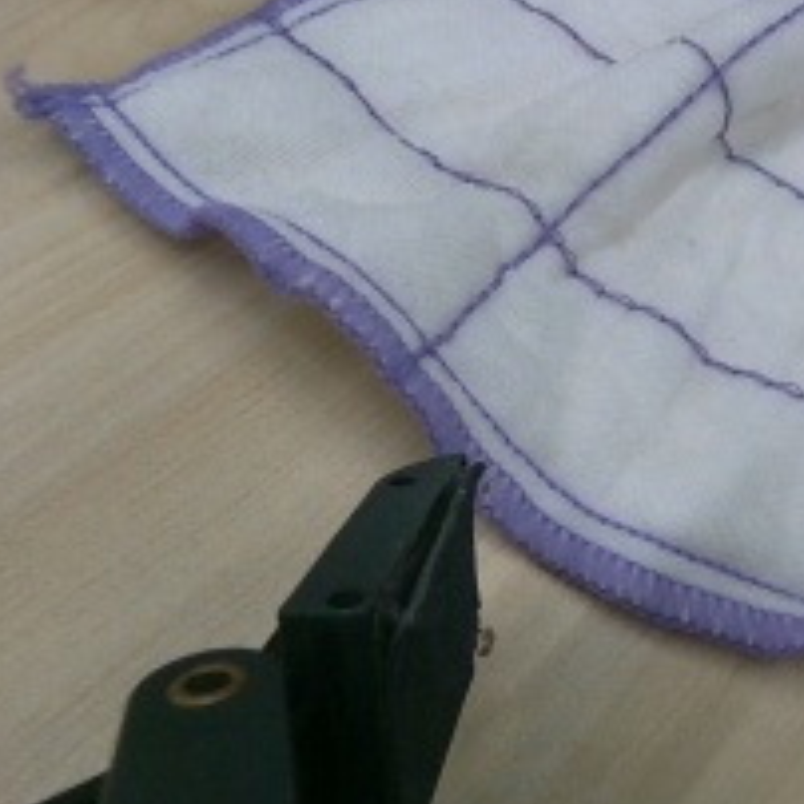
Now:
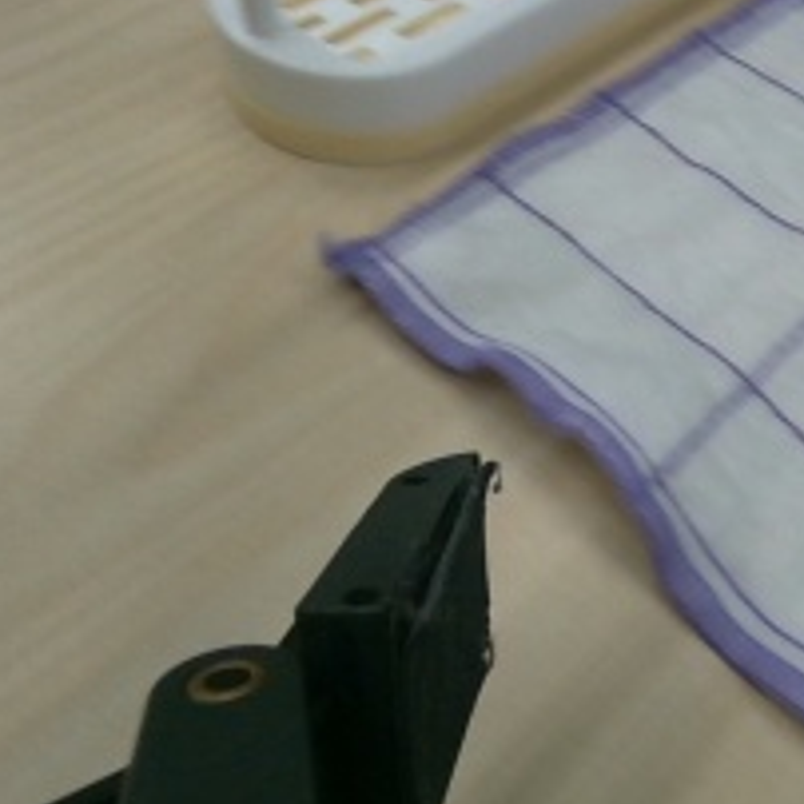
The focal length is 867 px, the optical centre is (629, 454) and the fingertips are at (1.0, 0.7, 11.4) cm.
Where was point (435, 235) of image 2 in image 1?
[175, 80]
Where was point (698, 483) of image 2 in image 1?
[484, 354]
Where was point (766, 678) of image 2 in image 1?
[573, 565]
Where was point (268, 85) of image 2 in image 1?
out of view
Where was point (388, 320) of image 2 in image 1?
[101, 174]
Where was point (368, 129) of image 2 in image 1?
out of view
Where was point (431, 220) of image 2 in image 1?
[179, 66]
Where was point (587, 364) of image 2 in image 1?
[349, 226]
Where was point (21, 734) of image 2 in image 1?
out of view
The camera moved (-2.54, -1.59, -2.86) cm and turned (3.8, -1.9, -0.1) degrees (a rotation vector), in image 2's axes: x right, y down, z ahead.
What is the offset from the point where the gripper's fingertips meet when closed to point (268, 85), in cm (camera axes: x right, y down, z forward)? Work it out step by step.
In image 1: out of view, so can't triangulate
Depth by eye ≈ 19.6 cm
Right of the camera = (x − centre x) × depth ÷ focal length = (268 − 629) × 19.6 ÷ 867 = -8.2 cm
Down from the camera = (y − centre y) × depth ÷ focal length = (85 − 454) × 19.6 ÷ 867 = -8.3 cm
From the fingertips = (right, down, depth) − fingertips = (-8.2, -8.3, 19.6) − (1.0, 0.7, 11.4) = (-9.2, -9.0, 8.2) cm
Would the fingertips close on that exact spot? no
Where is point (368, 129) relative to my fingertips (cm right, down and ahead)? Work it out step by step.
In image 1: out of view, so can't triangulate
Depth by eye ≈ 20.2 cm
Right of the camera = (x − centre x) × depth ÷ focal length = (368 − 629) × 20.2 ÷ 867 = -6.1 cm
Down from the camera = (y − centre y) × depth ÷ focal length = (129 − 454) × 20.2 ÷ 867 = -7.6 cm
From the fingertips = (right, down, depth) − fingertips = (-6.1, -7.6, 20.2) − (1.0, 0.7, 11.4) = (-7.1, -8.3, 8.8) cm
Would the fingertips close on that exact spot? no
